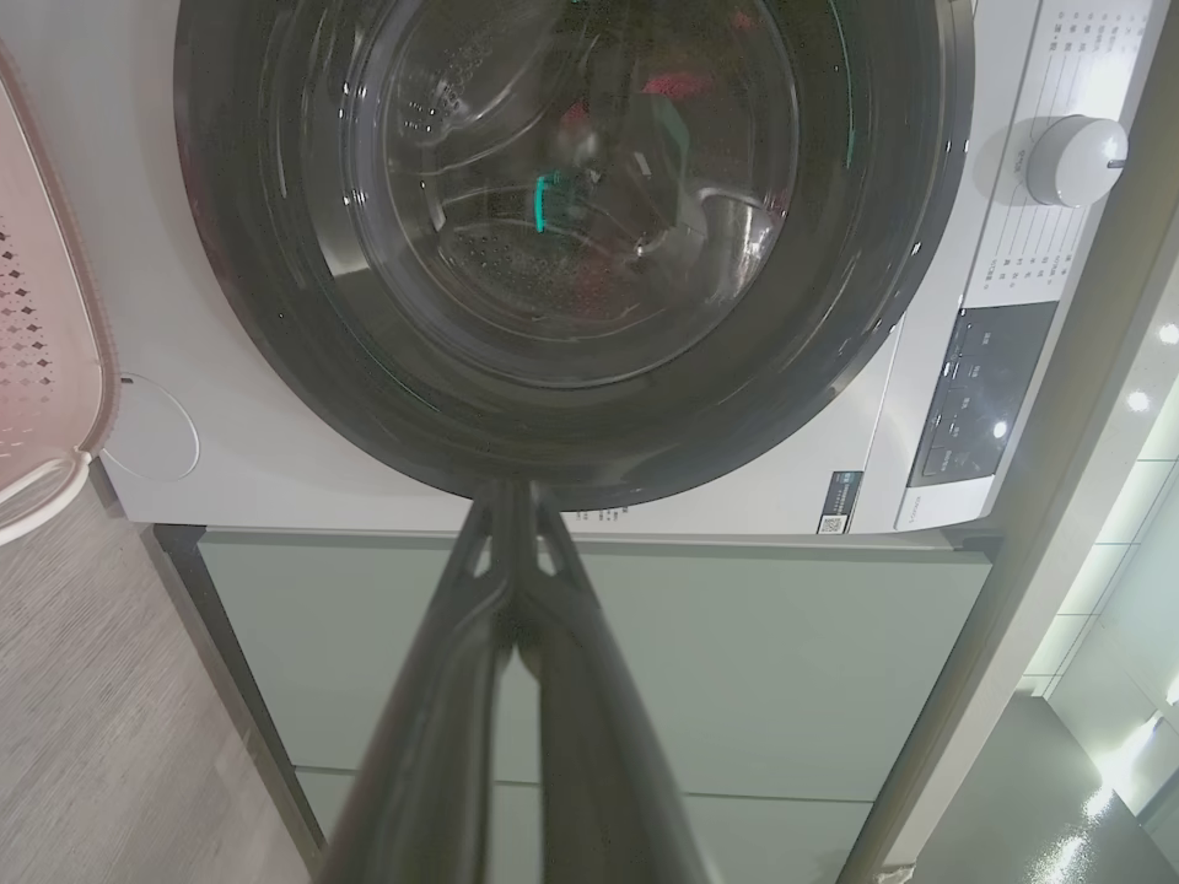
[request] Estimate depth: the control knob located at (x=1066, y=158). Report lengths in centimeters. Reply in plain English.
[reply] Estimated at 37.5 centimetres.
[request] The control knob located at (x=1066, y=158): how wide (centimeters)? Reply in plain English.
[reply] 5.9 centimetres
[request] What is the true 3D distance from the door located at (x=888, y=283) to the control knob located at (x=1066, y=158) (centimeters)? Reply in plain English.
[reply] Best guess: 14.0 centimetres.
